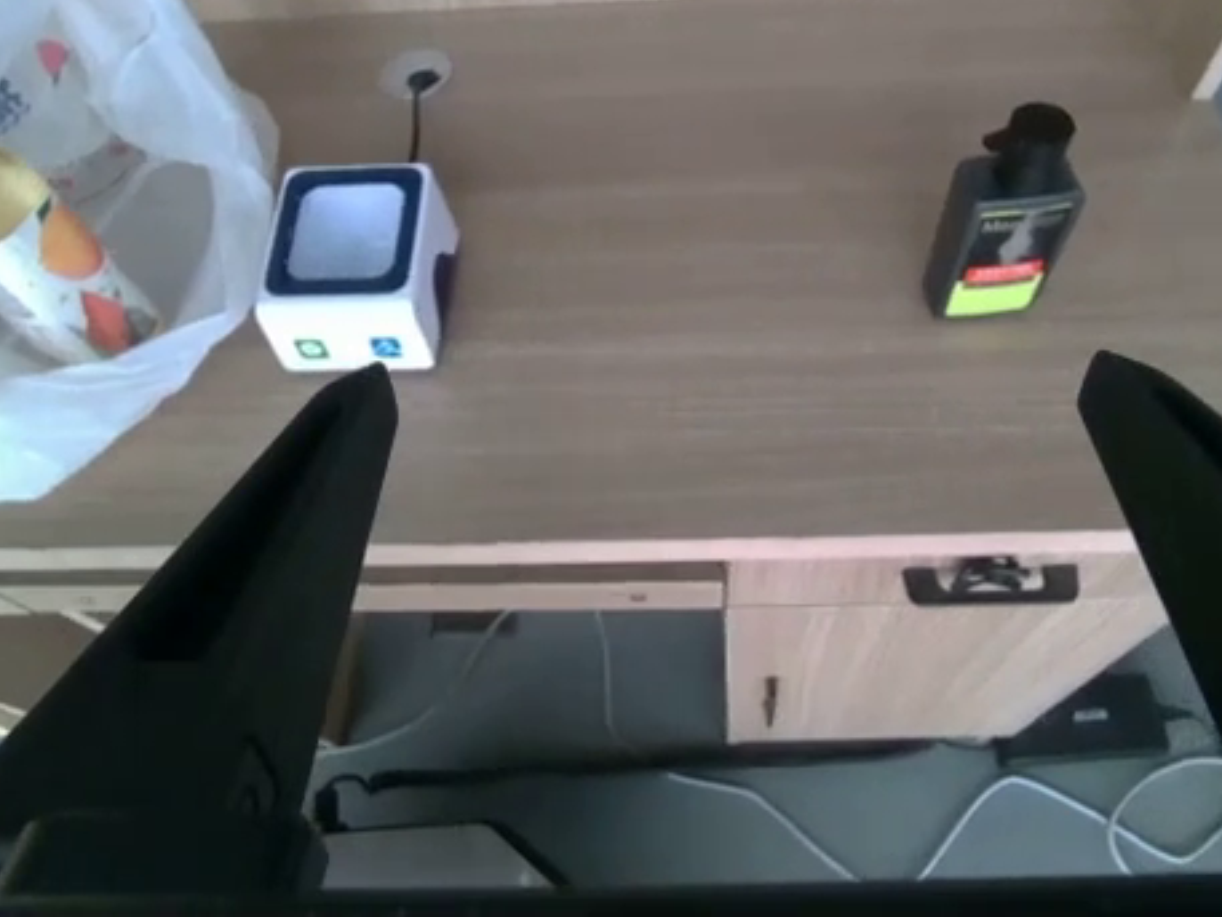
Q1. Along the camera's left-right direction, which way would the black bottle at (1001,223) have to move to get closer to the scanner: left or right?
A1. Left.

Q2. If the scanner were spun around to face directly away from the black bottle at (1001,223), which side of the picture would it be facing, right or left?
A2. Left.

